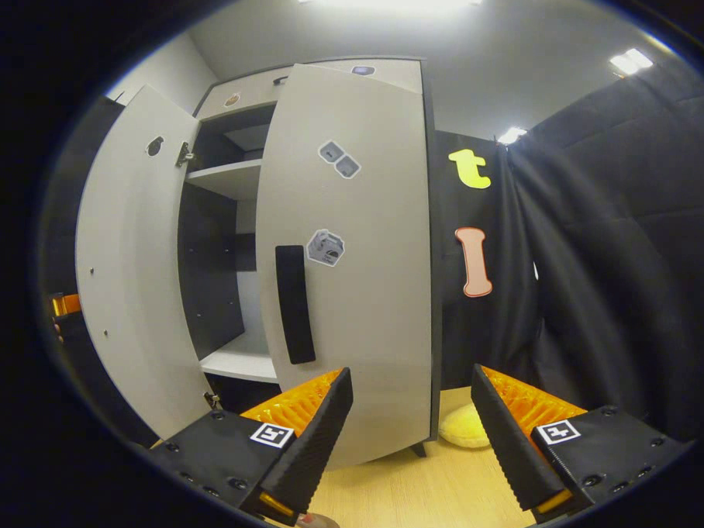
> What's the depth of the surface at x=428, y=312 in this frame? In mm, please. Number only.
353
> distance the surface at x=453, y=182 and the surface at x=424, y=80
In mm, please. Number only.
650
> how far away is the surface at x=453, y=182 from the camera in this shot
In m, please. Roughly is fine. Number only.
0.92
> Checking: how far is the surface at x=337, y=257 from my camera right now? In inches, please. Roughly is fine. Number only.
13
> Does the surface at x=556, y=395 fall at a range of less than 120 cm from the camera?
yes
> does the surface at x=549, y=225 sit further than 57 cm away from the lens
yes
